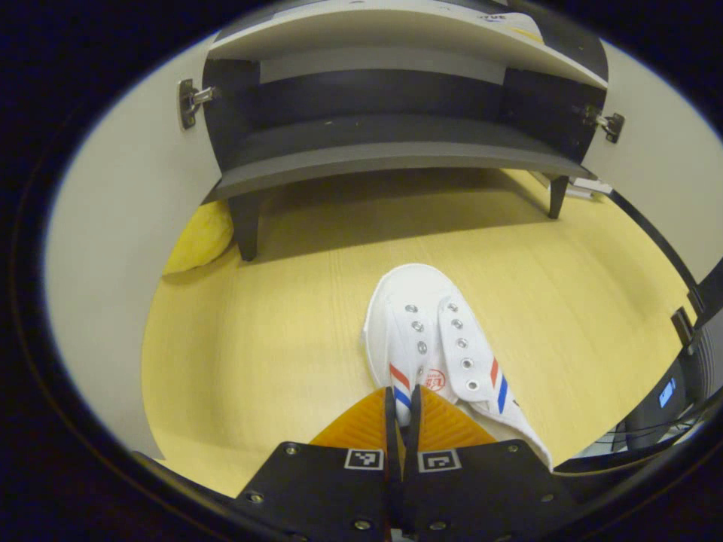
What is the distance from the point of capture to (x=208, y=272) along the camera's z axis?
0.252 metres

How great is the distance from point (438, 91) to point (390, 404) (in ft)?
1.527

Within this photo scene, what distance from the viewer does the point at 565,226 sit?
0.883ft

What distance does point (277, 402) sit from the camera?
0.160 meters

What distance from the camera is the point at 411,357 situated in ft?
0.457

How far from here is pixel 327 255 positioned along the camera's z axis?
0.256m

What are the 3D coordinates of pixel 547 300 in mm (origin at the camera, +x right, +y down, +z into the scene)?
(193, 36, 195)

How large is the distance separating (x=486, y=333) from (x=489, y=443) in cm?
14.1

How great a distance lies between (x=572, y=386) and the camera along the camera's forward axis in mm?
131

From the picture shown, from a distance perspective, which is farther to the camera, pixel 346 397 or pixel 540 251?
pixel 540 251

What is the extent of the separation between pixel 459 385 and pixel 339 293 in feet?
0.457

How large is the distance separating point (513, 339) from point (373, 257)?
0.546 feet

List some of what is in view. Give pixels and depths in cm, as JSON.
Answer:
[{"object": "grey shoe cabinet", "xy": [388, 142], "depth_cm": 18.6}, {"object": "wooden table", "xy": [252, 339], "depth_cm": 19.7}]

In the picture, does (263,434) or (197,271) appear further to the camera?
(197,271)

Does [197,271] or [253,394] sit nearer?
[253,394]

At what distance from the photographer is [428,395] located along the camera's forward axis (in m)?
0.113

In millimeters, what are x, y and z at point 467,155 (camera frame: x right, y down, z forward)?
(84, -111, 165)

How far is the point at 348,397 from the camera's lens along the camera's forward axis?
0.530 ft
